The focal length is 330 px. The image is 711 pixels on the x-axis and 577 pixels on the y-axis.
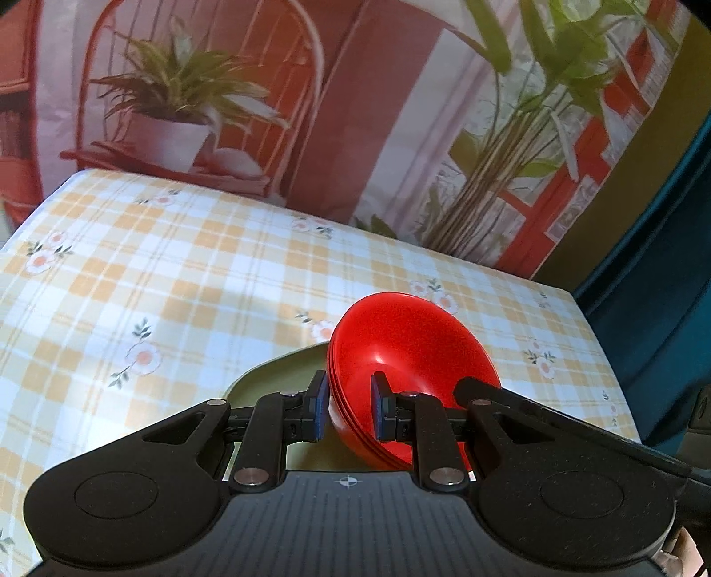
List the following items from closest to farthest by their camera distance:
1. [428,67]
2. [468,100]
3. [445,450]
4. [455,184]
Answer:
[445,450] < [428,67] < [468,100] < [455,184]

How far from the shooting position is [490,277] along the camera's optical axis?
525 mm

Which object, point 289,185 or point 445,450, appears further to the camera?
point 289,185

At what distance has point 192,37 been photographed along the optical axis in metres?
0.32

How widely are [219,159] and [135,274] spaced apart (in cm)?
27.1

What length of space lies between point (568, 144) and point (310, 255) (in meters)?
0.46

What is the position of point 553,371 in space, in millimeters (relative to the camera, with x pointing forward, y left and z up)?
(414, -302, -106)

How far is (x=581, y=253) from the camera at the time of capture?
2.132ft

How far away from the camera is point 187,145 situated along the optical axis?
0.44 m

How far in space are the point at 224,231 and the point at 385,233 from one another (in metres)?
0.30

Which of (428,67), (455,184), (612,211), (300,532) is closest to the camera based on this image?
(300,532)

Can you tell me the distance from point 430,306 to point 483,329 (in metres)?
0.24

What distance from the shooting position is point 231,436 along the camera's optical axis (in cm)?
8.7

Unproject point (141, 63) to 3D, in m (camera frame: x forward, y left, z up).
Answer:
(0.328, 0.312, 0.356)

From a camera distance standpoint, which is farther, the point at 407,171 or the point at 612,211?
the point at 612,211

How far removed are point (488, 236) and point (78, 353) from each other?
62.1 cm

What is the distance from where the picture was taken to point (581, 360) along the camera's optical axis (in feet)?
1.51

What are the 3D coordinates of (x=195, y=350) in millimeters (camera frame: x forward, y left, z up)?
(262, 131, -44)

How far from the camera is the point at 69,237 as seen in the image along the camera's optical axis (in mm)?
275

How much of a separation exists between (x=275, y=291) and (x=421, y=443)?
0.934ft

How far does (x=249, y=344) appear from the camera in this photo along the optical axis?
287 mm

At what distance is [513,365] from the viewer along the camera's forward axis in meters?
0.39

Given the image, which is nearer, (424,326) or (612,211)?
(424,326)
